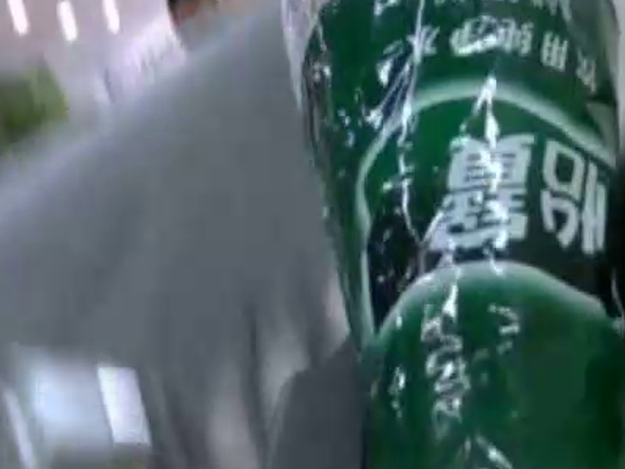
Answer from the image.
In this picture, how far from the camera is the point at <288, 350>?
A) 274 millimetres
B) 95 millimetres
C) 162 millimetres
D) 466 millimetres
D
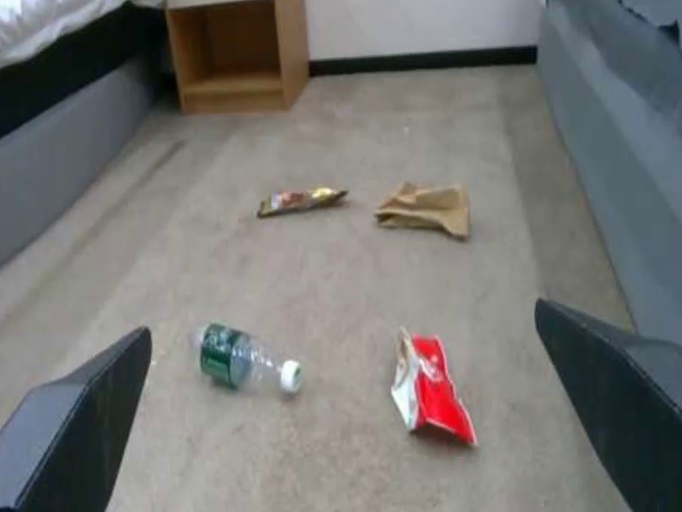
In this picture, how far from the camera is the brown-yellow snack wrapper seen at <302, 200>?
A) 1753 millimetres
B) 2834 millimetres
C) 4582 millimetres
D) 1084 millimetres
D
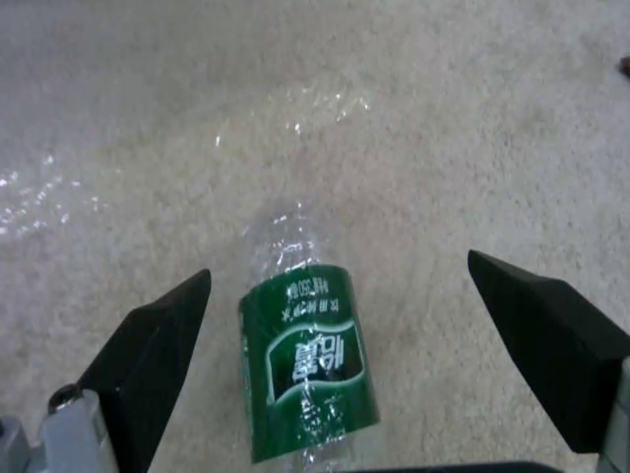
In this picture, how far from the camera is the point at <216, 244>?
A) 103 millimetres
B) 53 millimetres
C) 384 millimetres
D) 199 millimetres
D
